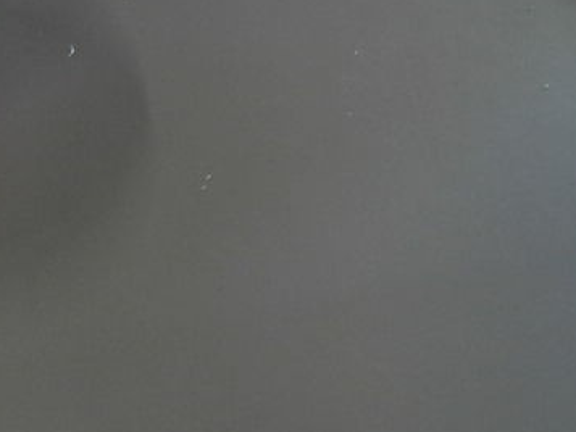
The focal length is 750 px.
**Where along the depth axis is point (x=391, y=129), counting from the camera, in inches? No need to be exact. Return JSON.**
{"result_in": 19}

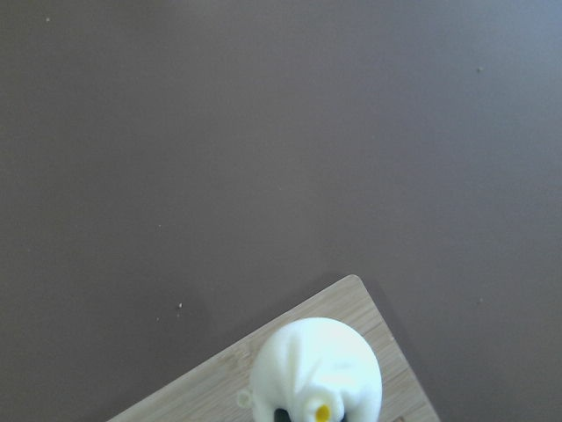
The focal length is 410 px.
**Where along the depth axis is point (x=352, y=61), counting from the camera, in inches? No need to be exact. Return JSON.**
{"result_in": 12}

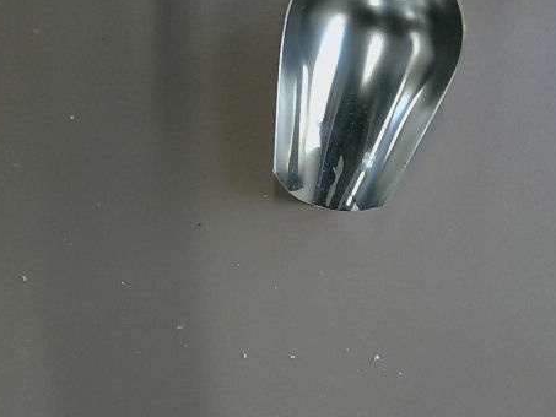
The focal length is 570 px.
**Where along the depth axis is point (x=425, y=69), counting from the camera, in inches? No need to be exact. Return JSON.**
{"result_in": 12}

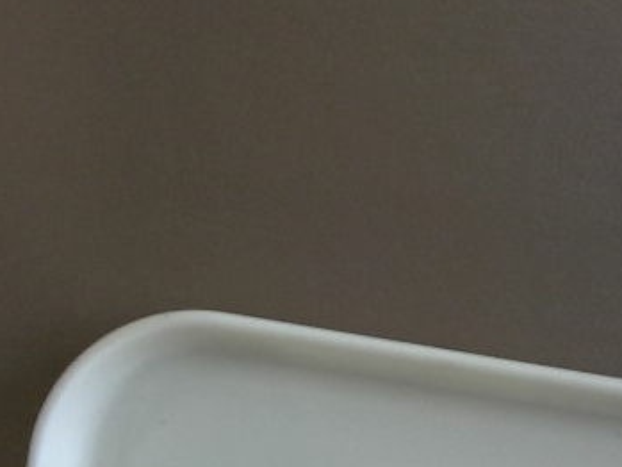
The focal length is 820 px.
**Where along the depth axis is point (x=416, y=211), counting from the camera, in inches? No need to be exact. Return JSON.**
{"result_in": 7}

